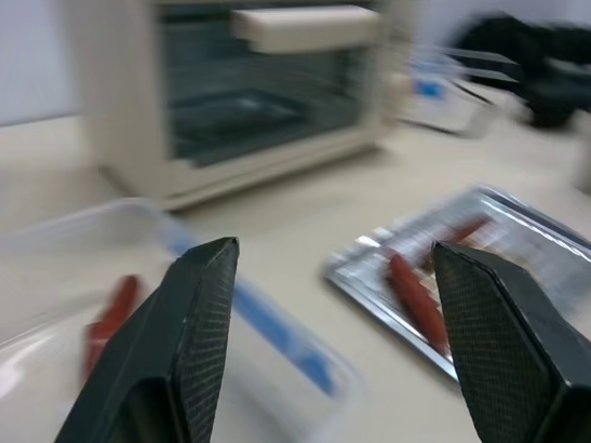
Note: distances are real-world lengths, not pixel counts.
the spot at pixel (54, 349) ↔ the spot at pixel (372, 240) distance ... 0.248 metres
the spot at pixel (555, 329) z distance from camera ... 0.064 metres
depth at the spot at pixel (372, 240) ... 0.369 metres
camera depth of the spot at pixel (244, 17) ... 0.306 metres
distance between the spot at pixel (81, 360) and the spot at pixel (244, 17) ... 0.251 metres
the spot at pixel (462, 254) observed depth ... 0.089 metres
